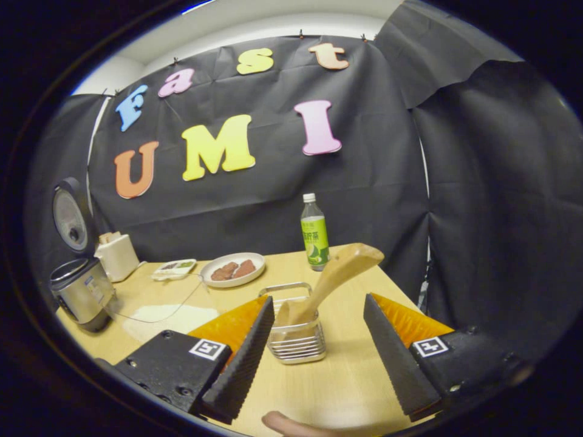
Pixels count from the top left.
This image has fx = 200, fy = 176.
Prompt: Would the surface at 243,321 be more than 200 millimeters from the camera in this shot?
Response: No.

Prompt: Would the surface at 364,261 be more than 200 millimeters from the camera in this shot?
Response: No.

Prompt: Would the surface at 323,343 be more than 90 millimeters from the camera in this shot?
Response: Yes.

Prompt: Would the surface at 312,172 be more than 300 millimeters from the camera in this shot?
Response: Yes.

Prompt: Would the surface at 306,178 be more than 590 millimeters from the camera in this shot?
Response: Yes.

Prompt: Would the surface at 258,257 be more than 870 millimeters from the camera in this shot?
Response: No.

